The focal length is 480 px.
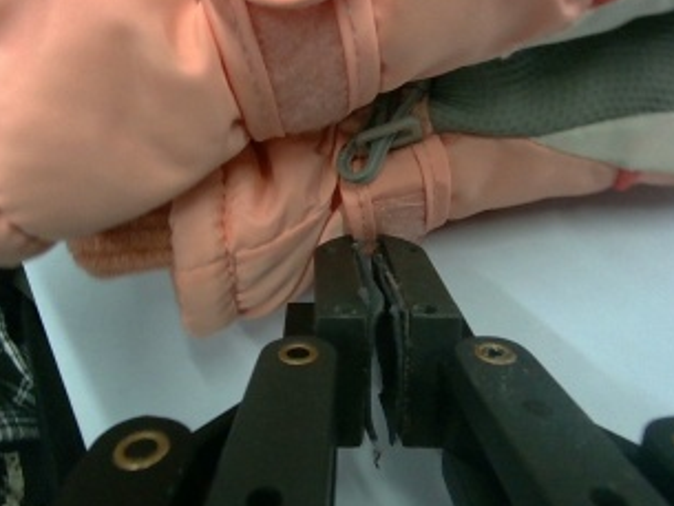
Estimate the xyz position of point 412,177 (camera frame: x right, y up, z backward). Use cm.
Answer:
(2.0, 2.0, -13.1)

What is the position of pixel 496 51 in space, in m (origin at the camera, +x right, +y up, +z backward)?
(0.037, 0.047, -0.111)

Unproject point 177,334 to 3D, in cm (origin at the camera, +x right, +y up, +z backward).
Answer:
(-5.1, -2.6, -15.2)

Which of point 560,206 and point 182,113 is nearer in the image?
point 182,113

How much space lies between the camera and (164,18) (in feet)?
0.30

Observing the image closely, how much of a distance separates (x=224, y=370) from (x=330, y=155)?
7.0 centimetres

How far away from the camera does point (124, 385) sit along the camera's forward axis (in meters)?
0.15

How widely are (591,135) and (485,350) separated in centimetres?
6.7

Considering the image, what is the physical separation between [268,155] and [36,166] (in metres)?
0.05

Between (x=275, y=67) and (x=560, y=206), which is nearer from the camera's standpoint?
(x=275, y=67)

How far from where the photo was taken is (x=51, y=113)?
0.09m

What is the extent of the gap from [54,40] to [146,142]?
2.4 cm

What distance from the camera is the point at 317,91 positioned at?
10.5 cm

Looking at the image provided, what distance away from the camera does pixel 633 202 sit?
14.4 centimetres

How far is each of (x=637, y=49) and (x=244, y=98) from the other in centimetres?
8.9

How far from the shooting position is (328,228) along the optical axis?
12.4 centimetres

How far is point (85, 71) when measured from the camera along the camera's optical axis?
0.09 metres

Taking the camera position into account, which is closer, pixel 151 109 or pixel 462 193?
pixel 151 109

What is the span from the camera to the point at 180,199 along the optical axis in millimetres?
119

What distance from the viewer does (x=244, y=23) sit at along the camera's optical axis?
9.3cm
